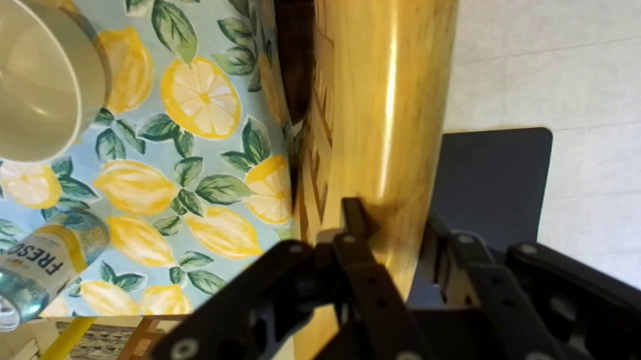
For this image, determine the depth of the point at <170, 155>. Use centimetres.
38.0 cm.
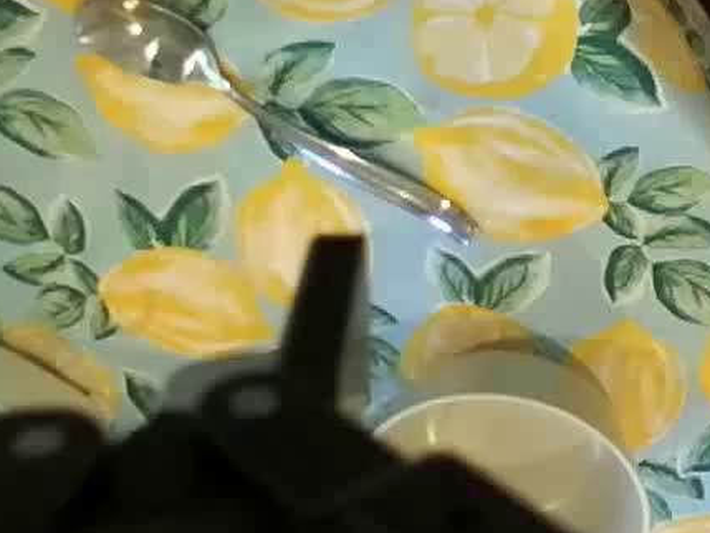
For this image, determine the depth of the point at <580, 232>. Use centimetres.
57.6 cm.
